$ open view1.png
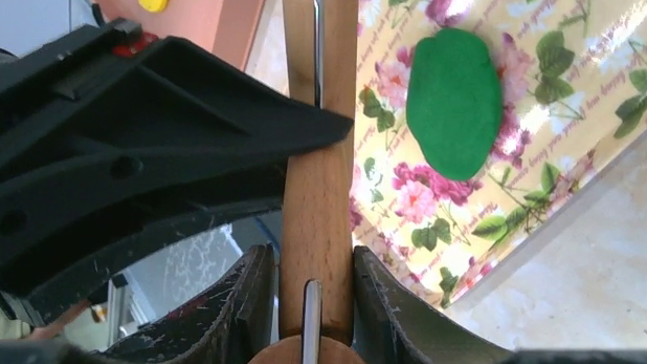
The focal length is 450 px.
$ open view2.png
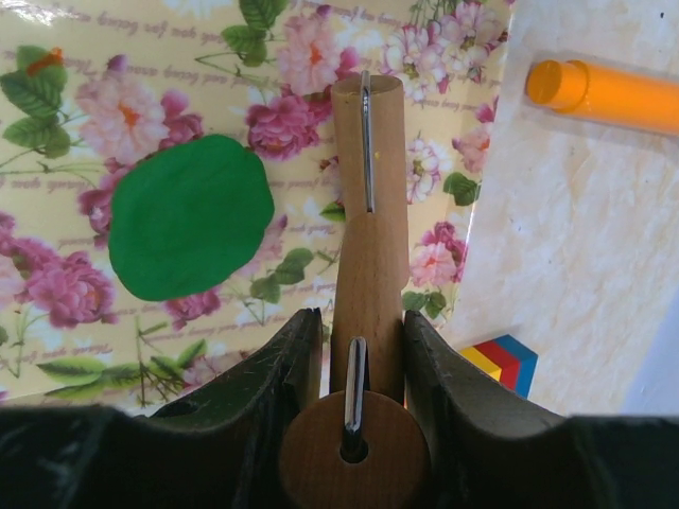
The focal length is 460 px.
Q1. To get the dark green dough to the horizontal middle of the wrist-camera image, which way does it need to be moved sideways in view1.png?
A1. left

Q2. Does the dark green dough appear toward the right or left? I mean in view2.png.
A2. left

